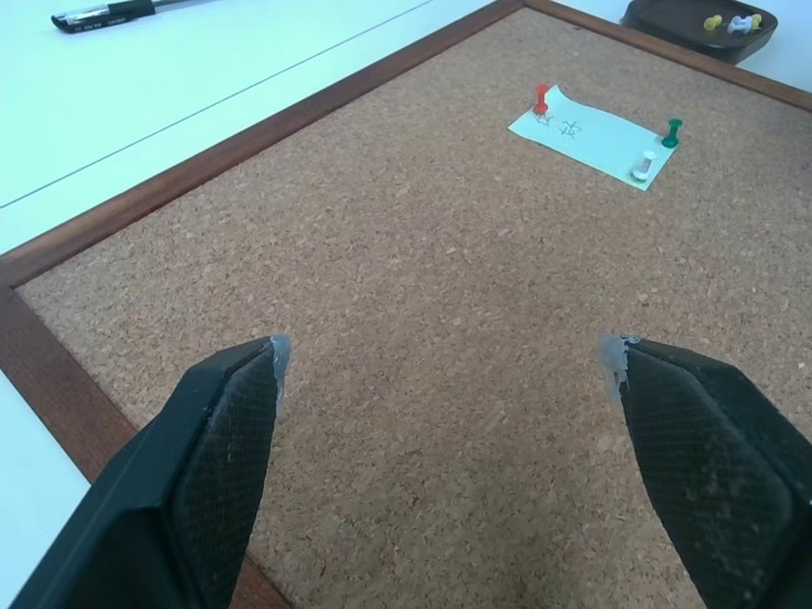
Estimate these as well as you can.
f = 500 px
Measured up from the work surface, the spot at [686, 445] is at 3 inches.
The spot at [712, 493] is 3 inches above the work surface.
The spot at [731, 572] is 3 inches above the work surface.
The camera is 6 inches above the work surface.
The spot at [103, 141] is 0 inches above the work surface.
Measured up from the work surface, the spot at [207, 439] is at 4 inches.
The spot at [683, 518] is 3 inches above the work surface.
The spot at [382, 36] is 0 inches above the work surface.
